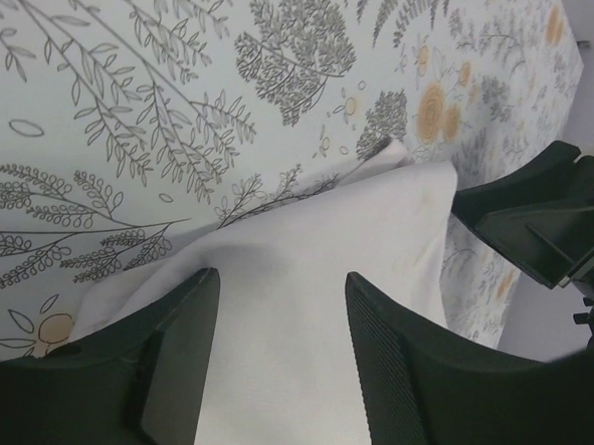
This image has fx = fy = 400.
Input: What's the spatial distance between the spot at (232, 417) and the white cloth at (279, 287)?
Output: About 0.060 m
Input: Depth reading at the white cloth at (279, 287)?
Output: About 0.175 m
Input: By how much does the camera's distance to the spot at (150, 429) exceed its distance to the spot at (33, 399)?
Output: About 0.032 m
Input: Is the spot at (430, 385) or is the spot at (232, 417) the farther one from the camera?
Output: The spot at (232, 417)
Input: Depth to the spot at (360, 234), please.
Output: About 0.205 m
